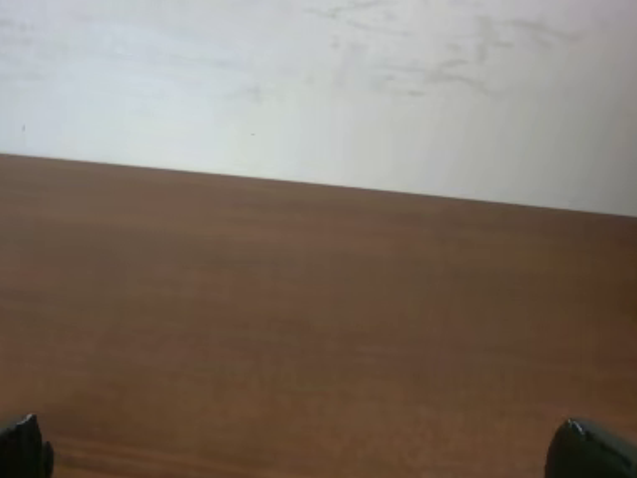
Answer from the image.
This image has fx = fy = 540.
Compared with the surface at (249, 249), the surface at (92, 52) is farther from the lens by 7.7 cm.
The vector from the surface at (433, 318) to the surface at (81, 473) has a length of 26.9 cm.
Between the surface at (405, 211) and the surface at (142, 411), the distance is 36.5 cm.
The surface at (249, 249) and the surface at (92, 52) sit about 28.3 cm from each other.
